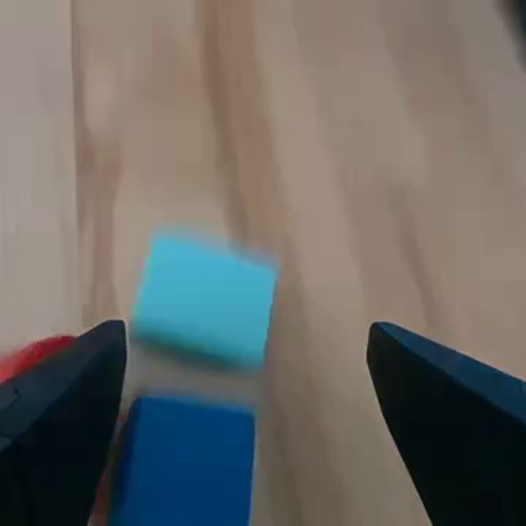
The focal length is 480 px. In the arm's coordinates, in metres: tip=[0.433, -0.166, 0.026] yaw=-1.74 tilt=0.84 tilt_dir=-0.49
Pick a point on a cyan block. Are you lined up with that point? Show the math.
Cyan block: at (202, 298)
Spot straight below the gripper: (234, 358)
Offset right in the picture ≈ -0.008 m
Offset up in the picture ≈ 0.014 m
Picture right, in the arm's axes = (cos(yaw), sin(yaw)) = (cos(-1.74), sin(-1.74)) = (-0.168, -0.986)
Picture up, in the arm's axes = (-sin(yaw), cos(yaw)) = (0.986, -0.168)
Move = offset right × picture right + offset up × picture up = -0.008 × (-0.168, -0.986) + 0.014 × (0.986, -0.168) = (0.015, 0.006) m
Goal = tip + move = (0.433, -0.166) + (0.015, 0.006) = (0.448, -0.160) m
Length of the move = √(0.015² + 0.006²) = 0.016 m
Lined up (within 0.02 m)? 0.016 < 0.02, so yes
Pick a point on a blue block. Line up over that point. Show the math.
Blue block: at (176, 453)
Spot straight below the gripper: (234, 358)
Offset right in the picture ≈ -0.014 m
Offset up in the picture ≈ -0.023 m
Picture right, in the arm's axes = (cos(yaw), sin(yaw)) = (cos(-1.74), sin(-1.74)) = (-0.168, -0.986)
Picture up, in the arm's axes = (-sin(yaw), cos(yaw)) = (0.986, -0.168)
Move = offset right × picture right + offset up × picture up = -0.014 × (-0.168, -0.986) + (-0.023) × (0.986, -0.168) = (-0.020, 0.018) m
Goal = tip + move = (0.433, -0.166) + (-0.020, 0.018) = (0.413, -0.148) m
Length of the move = √((-0.020)² + 0.018²) = 0.027 m
Lined up to begin with (within 0.02 m)? 0.027 ≥ 0.02, so no
